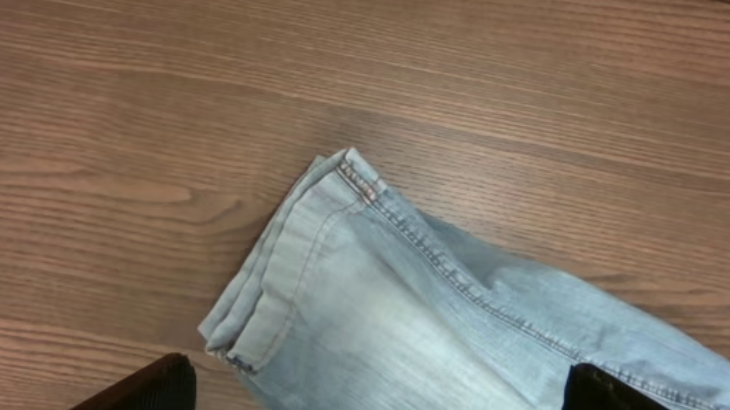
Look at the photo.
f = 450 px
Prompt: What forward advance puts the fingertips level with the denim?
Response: Approx. 20.1 centimeters.

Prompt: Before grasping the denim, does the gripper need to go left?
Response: No.

